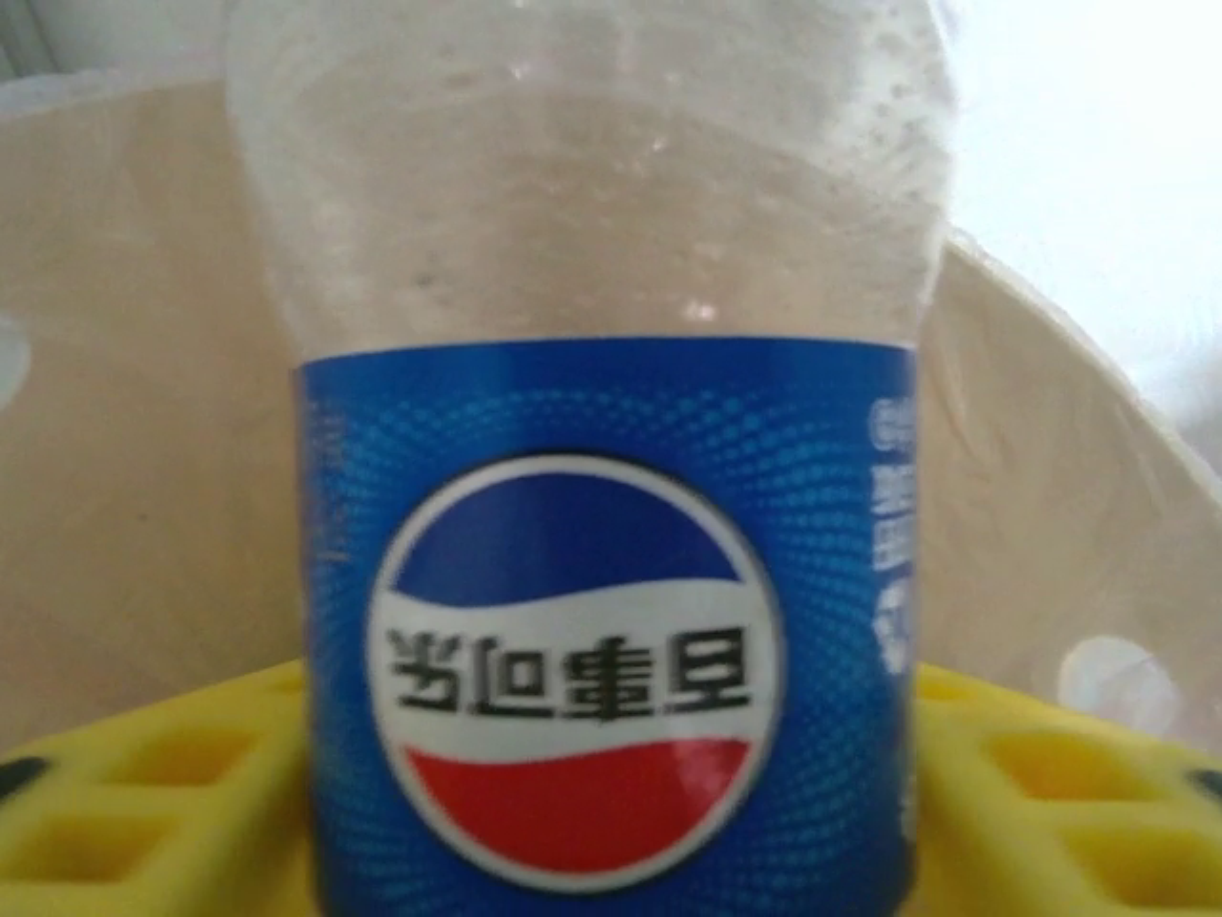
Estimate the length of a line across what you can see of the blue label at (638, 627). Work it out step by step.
True size: about 5.4 cm
Edges: (310, 627), (907, 627)
Apparent size = 907 - 310 = 597 px
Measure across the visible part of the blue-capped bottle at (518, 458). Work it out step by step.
True size: about 5.6 cm
Edges: (302, 458), (911, 458)
Apparent size = 911 - 302 = 609 px
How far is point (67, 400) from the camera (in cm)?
16.3
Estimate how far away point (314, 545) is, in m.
0.07
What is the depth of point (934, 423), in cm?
17.5
